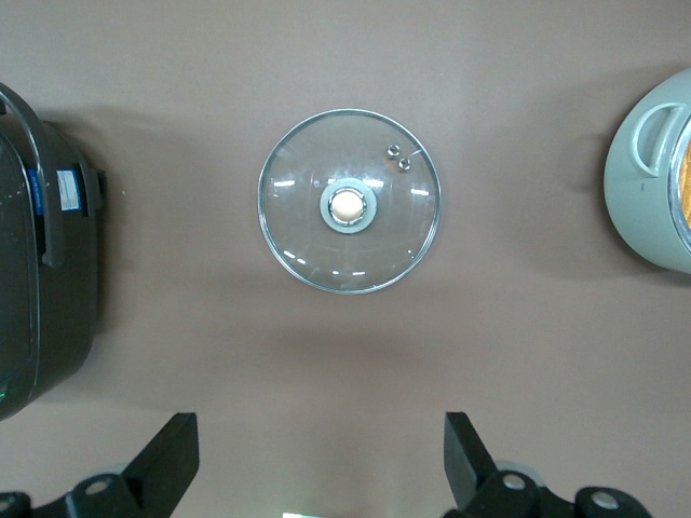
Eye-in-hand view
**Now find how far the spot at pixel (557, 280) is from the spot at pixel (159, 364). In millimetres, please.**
573 millimetres

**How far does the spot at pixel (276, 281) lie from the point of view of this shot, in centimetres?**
57.6 centimetres

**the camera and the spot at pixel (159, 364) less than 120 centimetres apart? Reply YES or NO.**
YES

